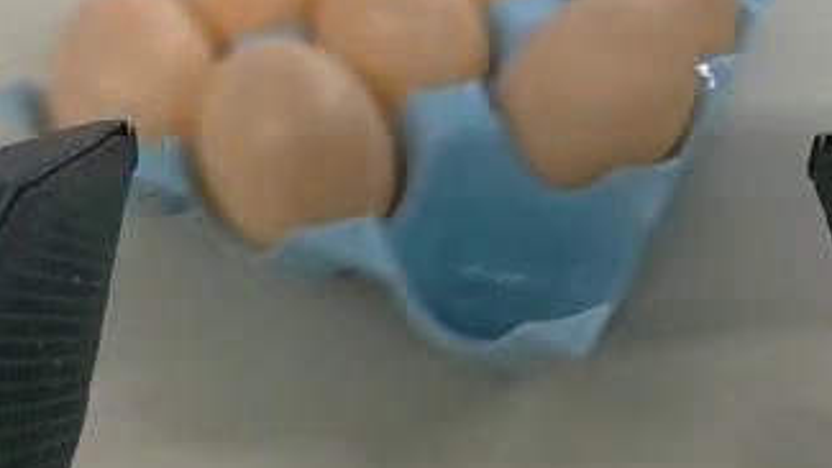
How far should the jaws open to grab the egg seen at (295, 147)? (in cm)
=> About 3.8 centimetres.
